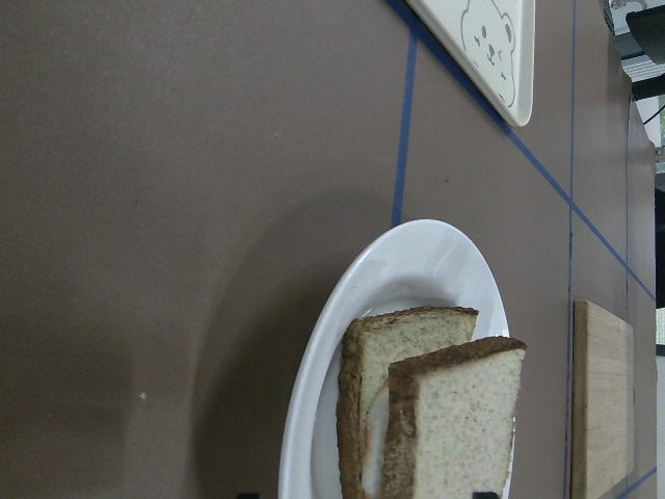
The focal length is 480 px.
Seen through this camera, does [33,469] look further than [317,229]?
No

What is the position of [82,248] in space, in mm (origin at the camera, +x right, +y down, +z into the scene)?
(-80, -1, 155)

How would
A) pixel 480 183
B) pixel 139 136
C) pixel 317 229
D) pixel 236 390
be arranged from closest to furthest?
pixel 139 136, pixel 236 390, pixel 317 229, pixel 480 183

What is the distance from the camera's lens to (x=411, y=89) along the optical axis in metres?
0.32

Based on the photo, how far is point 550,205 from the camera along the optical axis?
0.55 metres

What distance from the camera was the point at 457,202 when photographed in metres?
0.36

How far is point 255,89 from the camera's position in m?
0.21

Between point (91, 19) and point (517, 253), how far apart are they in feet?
1.32

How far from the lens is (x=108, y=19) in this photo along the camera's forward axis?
16.4cm

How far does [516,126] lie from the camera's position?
43.7 cm

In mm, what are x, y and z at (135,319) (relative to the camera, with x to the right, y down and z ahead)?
(-68, 23, 167)

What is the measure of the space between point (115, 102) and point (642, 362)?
1.16 metres

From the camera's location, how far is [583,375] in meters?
0.60

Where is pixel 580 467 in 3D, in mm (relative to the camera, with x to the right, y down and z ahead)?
(297, 259, 579)

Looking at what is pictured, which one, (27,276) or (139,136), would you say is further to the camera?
(139,136)

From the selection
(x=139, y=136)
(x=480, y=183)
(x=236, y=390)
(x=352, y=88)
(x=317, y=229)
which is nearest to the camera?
(x=139, y=136)

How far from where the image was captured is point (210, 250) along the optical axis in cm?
19.2

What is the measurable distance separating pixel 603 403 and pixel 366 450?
57.6cm

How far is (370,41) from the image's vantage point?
0.925 ft

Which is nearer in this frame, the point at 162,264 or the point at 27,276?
the point at 27,276

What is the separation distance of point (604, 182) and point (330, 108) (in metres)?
0.67

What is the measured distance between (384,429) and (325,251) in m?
0.09

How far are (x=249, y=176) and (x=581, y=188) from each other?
58.5cm
